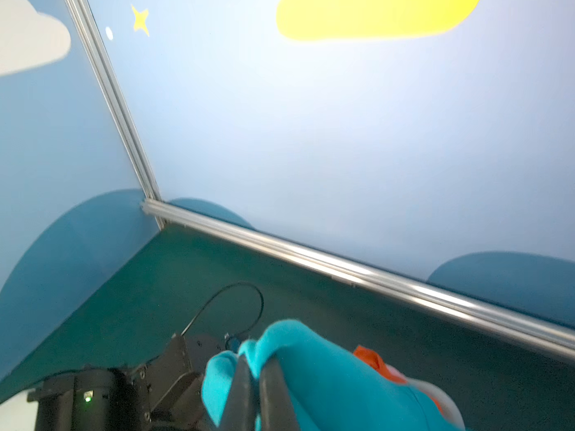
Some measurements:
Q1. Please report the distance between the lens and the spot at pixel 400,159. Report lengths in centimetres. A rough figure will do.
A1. 48

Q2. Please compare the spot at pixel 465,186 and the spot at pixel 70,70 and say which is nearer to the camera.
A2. spot at pixel 465,186

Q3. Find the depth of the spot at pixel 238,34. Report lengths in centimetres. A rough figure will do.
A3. 45

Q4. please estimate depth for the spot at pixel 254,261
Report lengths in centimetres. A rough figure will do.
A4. 75

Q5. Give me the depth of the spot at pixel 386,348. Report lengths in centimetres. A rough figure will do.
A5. 57

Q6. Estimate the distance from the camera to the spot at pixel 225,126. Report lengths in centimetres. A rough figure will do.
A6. 57

